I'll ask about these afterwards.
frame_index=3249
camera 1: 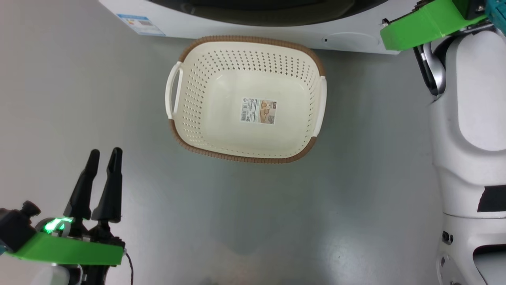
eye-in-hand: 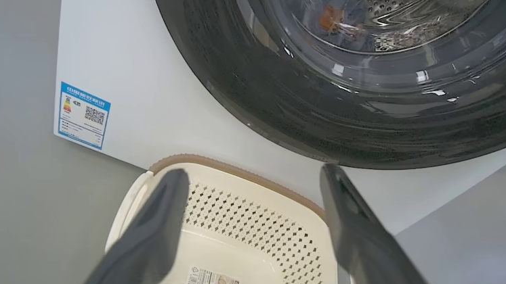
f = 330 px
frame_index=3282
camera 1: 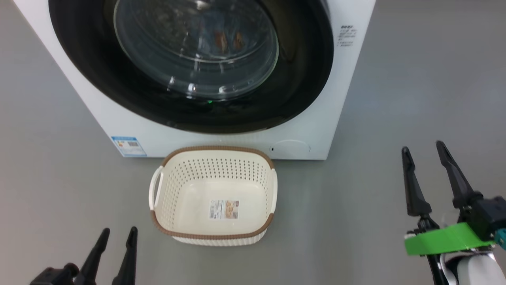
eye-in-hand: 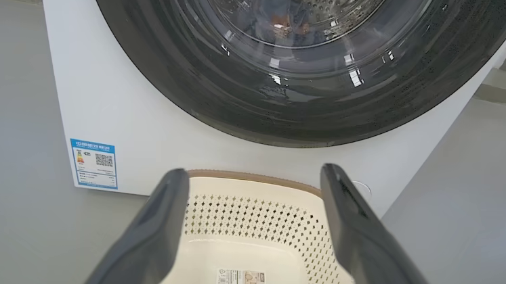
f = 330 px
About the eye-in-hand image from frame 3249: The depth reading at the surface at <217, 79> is 13.6 in.
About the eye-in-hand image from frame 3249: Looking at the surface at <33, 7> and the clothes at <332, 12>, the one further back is the surface at <33, 7>.
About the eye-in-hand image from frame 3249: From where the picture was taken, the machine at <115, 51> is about 14.6 in away.
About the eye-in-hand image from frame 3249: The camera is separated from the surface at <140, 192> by 14.6 in.
